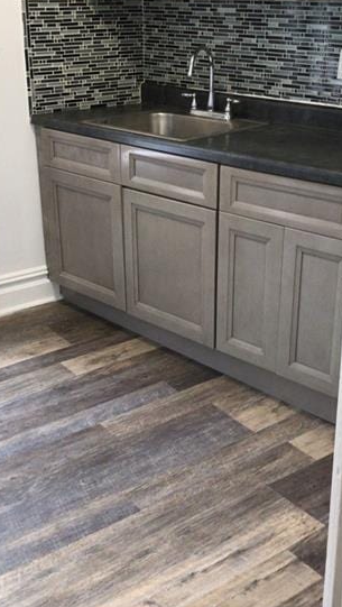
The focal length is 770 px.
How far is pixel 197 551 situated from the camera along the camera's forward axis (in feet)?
6.44

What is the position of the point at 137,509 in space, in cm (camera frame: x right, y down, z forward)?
(-9, 57, 213)

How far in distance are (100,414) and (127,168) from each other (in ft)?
3.10

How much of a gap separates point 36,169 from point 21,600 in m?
2.06

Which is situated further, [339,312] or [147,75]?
[147,75]

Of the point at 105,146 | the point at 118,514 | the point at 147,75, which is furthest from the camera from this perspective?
the point at 147,75

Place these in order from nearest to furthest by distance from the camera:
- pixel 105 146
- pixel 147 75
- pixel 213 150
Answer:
pixel 213 150, pixel 105 146, pixel 147 75

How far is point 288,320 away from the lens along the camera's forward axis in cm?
249

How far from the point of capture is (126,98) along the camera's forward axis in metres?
3.63

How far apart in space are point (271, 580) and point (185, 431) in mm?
723

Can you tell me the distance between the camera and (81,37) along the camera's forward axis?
11.2 ft

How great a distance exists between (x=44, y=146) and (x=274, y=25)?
108 centimetres

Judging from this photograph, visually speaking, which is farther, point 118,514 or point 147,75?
point 147,75

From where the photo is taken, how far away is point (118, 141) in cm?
293

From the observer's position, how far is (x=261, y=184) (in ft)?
7.99

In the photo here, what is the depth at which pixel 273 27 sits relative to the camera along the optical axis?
9.85 ft

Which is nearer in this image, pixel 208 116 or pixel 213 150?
pixel 213 150

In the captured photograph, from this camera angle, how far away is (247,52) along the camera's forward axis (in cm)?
314

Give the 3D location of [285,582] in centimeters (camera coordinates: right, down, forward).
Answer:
(28, 67, 185)

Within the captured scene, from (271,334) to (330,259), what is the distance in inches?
14.4

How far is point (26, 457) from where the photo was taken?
2.40 m

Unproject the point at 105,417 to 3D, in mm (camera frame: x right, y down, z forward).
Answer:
(-220, 387, 2609)

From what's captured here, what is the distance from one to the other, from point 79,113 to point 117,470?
1704mm
